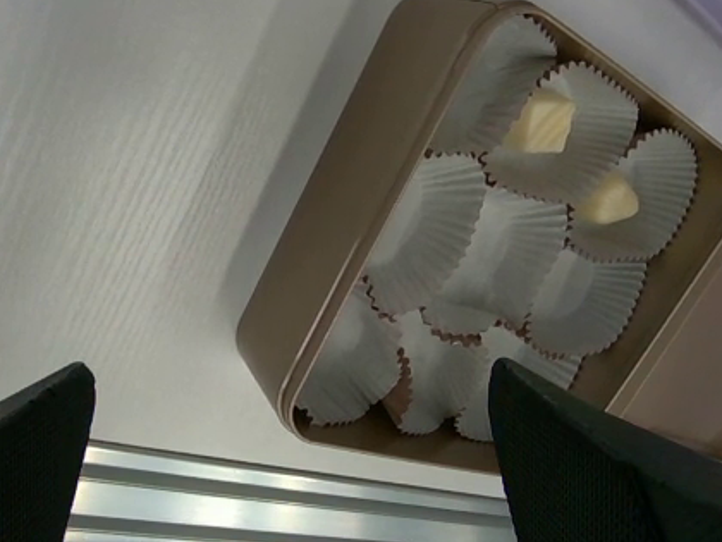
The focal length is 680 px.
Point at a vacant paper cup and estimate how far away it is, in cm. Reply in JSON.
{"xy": [422, 245], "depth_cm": 30.4}
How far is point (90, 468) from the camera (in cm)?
31.0
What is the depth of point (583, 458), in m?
0.10
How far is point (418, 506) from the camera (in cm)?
41.8
